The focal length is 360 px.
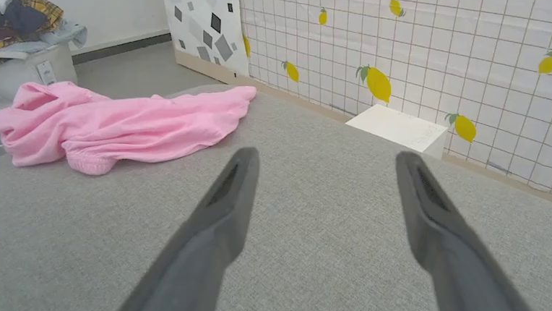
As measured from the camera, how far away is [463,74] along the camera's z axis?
79.7cm

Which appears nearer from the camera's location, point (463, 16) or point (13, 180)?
point (13, 180)

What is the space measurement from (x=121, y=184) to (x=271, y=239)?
0.186 metres

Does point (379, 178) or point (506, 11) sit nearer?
point (379, 178)

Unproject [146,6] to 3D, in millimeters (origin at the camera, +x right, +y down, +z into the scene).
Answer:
(-709, -817, 1971)

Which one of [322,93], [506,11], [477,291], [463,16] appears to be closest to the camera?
[477,291]

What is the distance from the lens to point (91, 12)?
1.825 m

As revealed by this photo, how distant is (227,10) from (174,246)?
1.373 m

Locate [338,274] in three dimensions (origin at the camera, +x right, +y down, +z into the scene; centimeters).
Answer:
(4.8, 9.0, 27.5)

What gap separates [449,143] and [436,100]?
123 mm

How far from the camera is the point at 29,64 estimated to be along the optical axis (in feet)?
4.261

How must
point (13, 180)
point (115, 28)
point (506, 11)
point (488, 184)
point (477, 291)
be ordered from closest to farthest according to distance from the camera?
point (477, 291), point (488, 184), point (13, 180), point (506, 11), point (115, 28)

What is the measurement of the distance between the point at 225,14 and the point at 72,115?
41.10 inches

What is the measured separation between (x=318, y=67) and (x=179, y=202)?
34.22 inches

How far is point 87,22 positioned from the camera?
1834 mm

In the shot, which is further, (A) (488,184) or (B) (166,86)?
(B) (166,86)

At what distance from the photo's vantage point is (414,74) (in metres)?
0.893

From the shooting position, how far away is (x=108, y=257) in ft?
1.027

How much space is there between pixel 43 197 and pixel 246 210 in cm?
37.7

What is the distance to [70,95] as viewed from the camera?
46.2 cm

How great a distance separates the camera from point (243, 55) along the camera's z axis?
4.525 feet

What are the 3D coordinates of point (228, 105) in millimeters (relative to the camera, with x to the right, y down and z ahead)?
(-64, -68, 495)

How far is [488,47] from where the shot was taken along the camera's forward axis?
72.9cm
